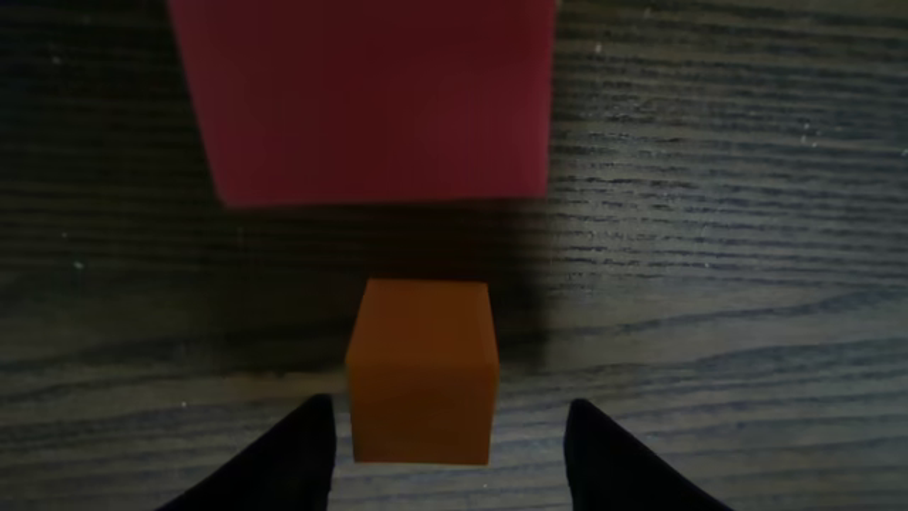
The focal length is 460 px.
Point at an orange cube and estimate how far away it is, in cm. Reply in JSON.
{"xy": [422, 372], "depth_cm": 7.5}
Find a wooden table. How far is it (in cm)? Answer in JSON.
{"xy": [738, 213], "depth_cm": 9.2}
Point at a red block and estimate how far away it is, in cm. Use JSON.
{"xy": [369, 100], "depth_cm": 5.1}
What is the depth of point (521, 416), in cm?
11.6
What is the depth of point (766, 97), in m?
0.082
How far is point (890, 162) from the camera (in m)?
0.087
